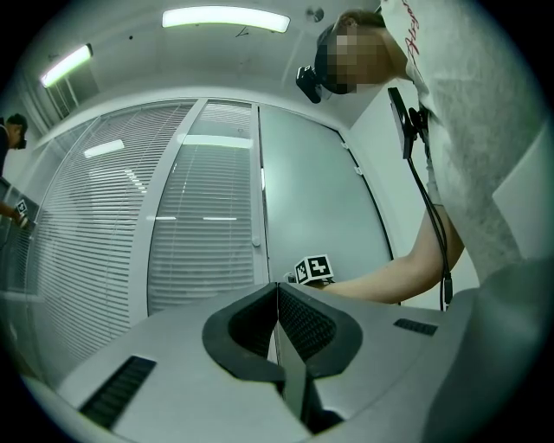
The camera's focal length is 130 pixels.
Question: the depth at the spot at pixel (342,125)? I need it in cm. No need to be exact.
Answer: 124

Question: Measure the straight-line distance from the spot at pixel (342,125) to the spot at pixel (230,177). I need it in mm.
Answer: 1506

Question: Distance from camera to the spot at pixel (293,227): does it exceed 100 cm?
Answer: No.

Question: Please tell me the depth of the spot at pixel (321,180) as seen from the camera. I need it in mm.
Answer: 751

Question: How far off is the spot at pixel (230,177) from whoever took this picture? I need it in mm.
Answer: 577

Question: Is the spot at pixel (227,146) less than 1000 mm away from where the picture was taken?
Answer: Yes.

